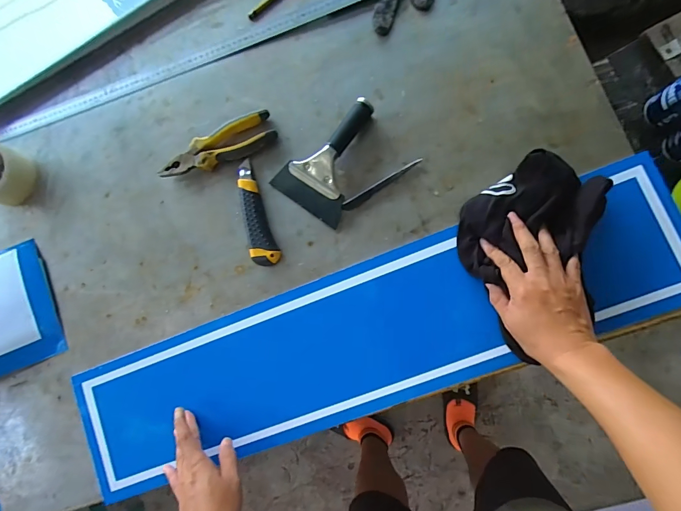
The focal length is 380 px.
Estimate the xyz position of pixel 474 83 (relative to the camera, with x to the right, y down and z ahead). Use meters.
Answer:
(0.195, -0.250, 0.549)

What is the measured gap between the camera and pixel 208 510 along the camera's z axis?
440 mm

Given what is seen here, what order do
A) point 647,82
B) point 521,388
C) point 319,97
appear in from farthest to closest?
point 521,388 → point 647,82 → point 319,97

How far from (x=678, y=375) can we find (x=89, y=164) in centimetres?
161.5

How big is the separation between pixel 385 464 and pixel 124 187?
870mm

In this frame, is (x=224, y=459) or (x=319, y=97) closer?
(x=224, y=459)

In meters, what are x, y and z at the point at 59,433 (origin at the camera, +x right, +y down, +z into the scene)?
(-0.449, 0.284, 0.602)

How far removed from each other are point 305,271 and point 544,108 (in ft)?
1.351

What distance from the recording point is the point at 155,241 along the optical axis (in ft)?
1.957

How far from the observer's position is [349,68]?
0.579 m

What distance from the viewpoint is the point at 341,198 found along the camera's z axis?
548mm

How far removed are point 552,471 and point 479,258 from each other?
1.030 m

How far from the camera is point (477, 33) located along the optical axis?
55.1 centimetres

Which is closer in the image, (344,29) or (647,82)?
(344,29)

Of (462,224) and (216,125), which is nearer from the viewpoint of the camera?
(462,224)

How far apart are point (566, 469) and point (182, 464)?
45.71 inches

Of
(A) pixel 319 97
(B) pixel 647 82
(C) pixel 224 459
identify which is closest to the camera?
(C) pixel 224 459

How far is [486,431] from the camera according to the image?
1.205 metres

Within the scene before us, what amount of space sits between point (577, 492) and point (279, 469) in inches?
36.01

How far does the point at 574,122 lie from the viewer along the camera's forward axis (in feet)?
1.709

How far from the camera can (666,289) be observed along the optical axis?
19.03 inches

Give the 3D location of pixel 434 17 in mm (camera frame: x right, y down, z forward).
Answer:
(140, -355, 562)

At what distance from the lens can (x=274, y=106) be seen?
1.936 ft
